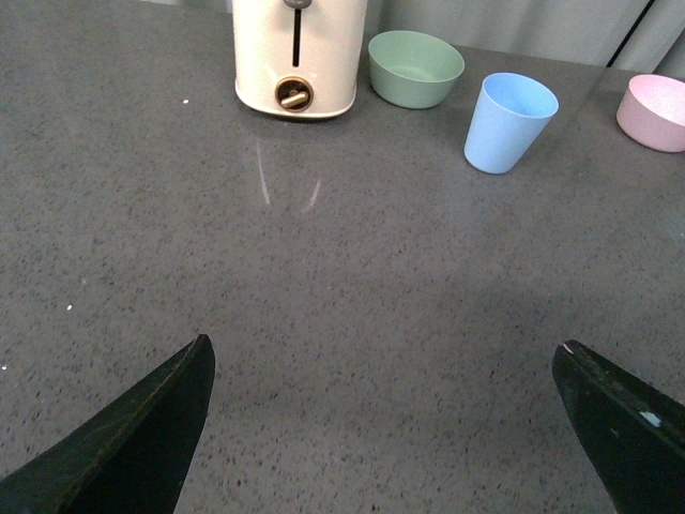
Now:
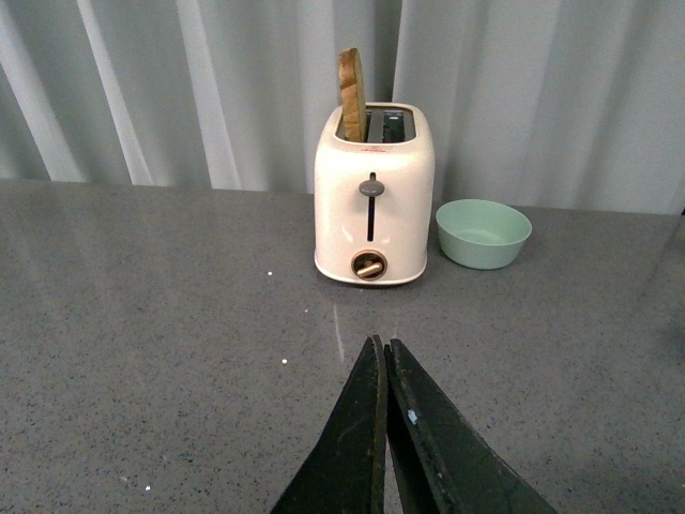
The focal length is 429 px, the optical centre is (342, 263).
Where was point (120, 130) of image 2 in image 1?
out of view
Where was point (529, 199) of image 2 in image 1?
[466, 38]
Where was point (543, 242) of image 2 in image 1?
[473, 84]
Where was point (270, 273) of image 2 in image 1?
[185, 101]
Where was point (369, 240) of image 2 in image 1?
[295, 65]
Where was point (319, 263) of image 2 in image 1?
[240, 90]
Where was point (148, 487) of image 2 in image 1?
[69, 307]
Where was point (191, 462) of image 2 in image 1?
[112, 284]
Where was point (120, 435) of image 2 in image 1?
[31, 261]
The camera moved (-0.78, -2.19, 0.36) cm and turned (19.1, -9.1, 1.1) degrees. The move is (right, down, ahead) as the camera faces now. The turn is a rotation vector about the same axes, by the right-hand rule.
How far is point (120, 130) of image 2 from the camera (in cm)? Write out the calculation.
In image 1: out of view, so can't triangulate
Depth ≈ 69.0 cm
